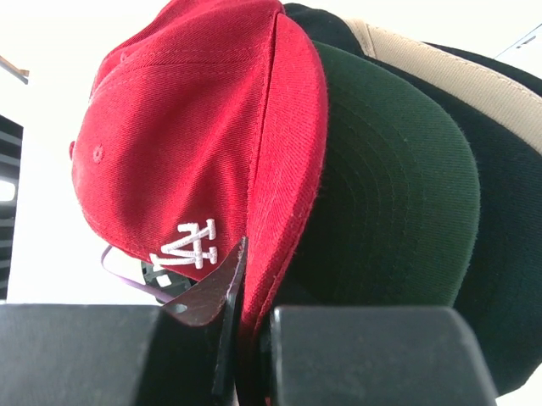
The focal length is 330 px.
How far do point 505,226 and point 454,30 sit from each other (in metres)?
0.551

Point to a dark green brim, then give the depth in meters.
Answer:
(390, 195), 0.121 meters

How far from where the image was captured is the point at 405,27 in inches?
21.37

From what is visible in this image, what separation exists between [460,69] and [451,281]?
8.5cm

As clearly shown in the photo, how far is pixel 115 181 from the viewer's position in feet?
0.499

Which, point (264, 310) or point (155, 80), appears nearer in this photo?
point (264, 310)

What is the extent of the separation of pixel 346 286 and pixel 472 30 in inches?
23.30

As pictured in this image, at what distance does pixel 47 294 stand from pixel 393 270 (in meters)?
0.904

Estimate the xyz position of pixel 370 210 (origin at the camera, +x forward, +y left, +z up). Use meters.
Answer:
(0.124, -0.037, -0.003)

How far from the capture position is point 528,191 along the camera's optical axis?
4.51 inches

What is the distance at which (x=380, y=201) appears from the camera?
0.123 metres

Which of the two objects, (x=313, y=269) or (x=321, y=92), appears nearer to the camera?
(x=321, y=92)

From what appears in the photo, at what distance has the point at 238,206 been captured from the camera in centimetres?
14.9

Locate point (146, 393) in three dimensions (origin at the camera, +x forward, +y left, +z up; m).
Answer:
(0.037, 0.014, -0.022)

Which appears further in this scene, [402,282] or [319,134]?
[402,282]

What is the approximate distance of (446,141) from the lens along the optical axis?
116 millimetres

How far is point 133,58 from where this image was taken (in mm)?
148

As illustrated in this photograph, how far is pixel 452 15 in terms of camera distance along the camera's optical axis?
507mm
